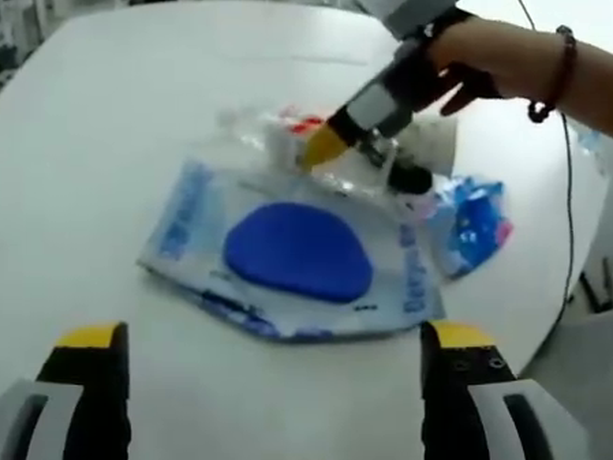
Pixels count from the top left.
Could you estimate how far pixel (359, 96) is from the camera? (in cm) Return JSON. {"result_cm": 17.1}
Let me know how far beyond pixel (514, 221) pixel (184, 62) sits along the viewing direction. (in cm) Return JSON. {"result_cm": 5.4}
Looking at this photo, what's the depth of pixel (372, 257)? (in cm) Return JSON. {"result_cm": 23.2}
Pixel (43, 232) to pixel (514, 221), how far? (in cm) Return JSON. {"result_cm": 53.3}
